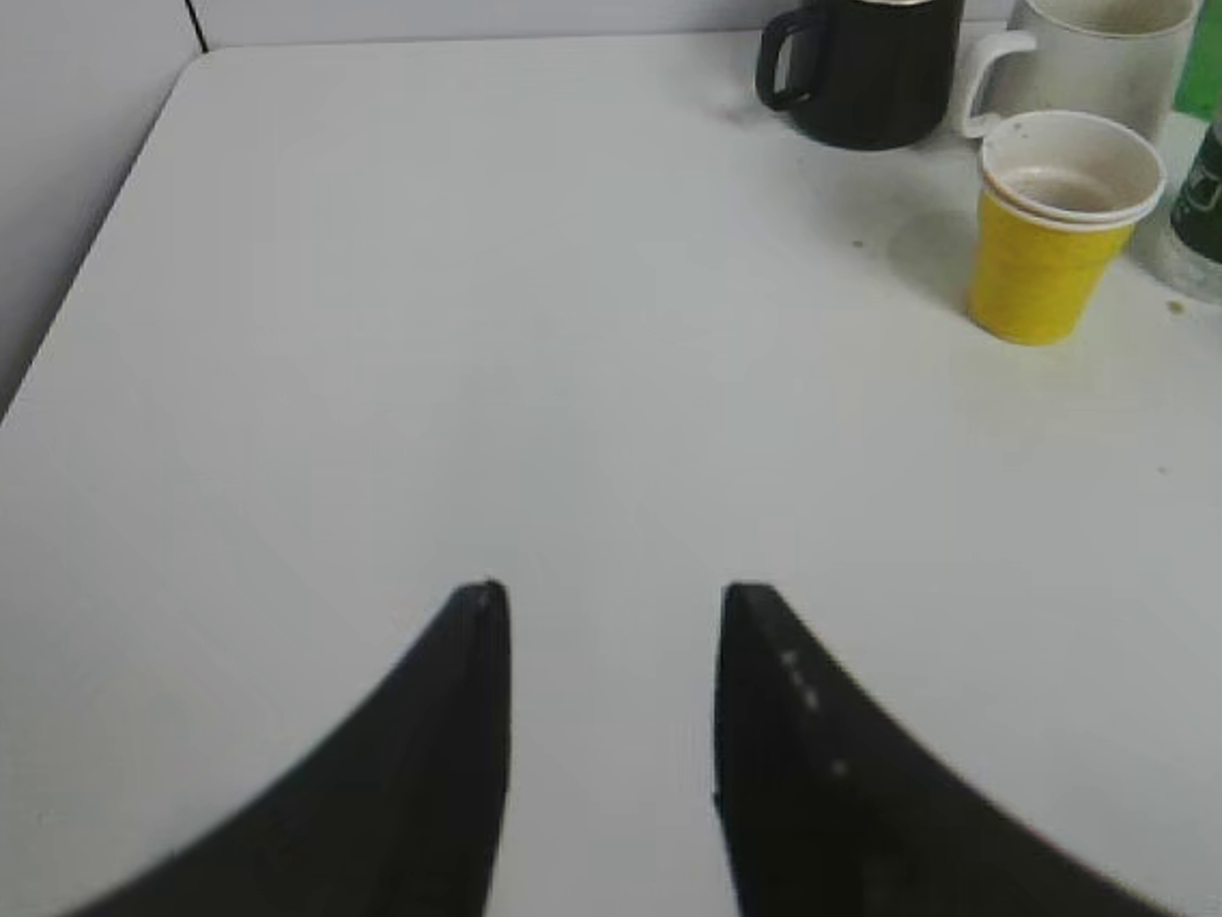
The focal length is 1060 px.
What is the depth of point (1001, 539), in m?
0.410
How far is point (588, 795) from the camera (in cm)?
34.8
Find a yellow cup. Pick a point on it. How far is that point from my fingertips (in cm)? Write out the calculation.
Where the fingertips would meet: pixel (611, 690), depth ~ 12.0 cm
Yellow cup: pixel (1072, 181), depth ~ 46.3 cm
Forward = object depth - fingertip depth = 46.3 - 12.0 = 34.3 cm
Right of the fingertips ~ 20.8 cm
Down from the fingertips ~ -12.0 cm
Distance = sqrt(forward**2 + right**2 + down**2) = sqrt(34.3**2 + 20.8**2 + (-12.0)**2) = 41.9 cm
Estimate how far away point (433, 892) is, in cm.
7.7
